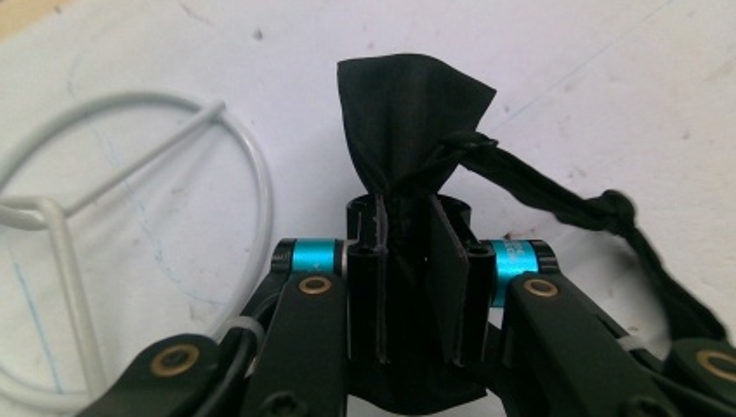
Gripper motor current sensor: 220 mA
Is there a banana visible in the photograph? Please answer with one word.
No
How far is pixel (200, 46) beyond pixel (627, 174) as seen from the camera? Answer in a sentence.
The difference in camera distance, pixel (200, 46) minus pixel (627, 174), is 44 millimeters.
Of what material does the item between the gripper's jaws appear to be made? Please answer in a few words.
Thin black fabric
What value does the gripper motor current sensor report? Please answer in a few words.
220 mA
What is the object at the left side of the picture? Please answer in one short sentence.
It is a white, rounded frame that resembles a coated wire stand or rack.
